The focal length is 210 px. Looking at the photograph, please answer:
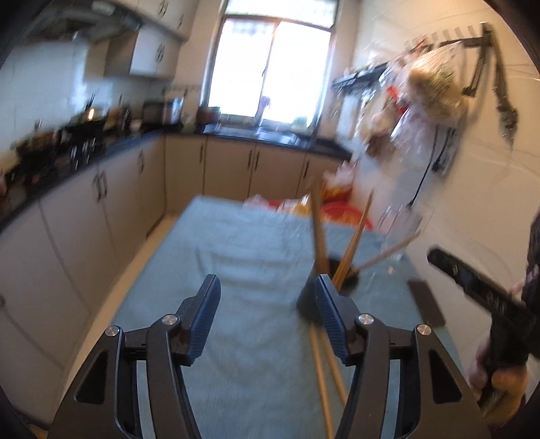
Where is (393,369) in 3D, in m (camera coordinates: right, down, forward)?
(0.221, 0.256, 0.249)

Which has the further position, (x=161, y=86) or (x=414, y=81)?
(x=161, y=86)

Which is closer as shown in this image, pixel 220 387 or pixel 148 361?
pixel 148 361

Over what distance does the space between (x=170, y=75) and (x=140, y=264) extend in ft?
5.640

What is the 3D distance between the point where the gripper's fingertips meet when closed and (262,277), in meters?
0.283

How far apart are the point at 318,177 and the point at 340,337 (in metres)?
1.535

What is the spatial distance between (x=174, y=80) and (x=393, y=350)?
230.9 cm

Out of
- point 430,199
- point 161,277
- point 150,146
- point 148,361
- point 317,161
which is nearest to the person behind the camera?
point 148,361

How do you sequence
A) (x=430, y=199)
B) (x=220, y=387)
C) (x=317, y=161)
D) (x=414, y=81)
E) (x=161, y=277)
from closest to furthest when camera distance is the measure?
(x=220, y=387), (x=161, y=277), (x=414, y=81), (x=430, y=199), (x=317, y=161)

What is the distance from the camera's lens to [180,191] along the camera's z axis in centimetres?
160.6

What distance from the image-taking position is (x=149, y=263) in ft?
1.189

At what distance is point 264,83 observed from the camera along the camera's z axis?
1.668 metres

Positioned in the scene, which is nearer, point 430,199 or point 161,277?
point 161,277

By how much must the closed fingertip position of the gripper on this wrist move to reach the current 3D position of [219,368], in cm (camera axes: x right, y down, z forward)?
(-6.8, 16.5, 10.3)

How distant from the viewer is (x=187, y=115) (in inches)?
67.66

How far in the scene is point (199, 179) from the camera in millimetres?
1550

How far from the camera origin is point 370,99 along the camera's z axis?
1.021 m

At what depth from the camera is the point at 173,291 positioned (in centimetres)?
32.7

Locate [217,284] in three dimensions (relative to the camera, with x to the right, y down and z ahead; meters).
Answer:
(-0.029, 0.034, 0.113)

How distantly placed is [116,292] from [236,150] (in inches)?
49.85

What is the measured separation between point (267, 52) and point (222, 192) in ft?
4.796

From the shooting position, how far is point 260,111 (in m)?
1.710

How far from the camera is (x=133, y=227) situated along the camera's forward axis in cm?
119.8

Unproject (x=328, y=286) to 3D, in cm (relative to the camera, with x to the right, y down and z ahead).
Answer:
(3.2, 3.3, 10.4)

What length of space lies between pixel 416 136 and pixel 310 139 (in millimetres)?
1262

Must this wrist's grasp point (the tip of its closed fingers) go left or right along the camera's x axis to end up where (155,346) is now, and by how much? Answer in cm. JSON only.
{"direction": "left", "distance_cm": 4.1}

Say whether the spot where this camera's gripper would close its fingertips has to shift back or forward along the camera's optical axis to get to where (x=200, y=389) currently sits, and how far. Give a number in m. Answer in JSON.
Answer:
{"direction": "forward", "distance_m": 0.068}
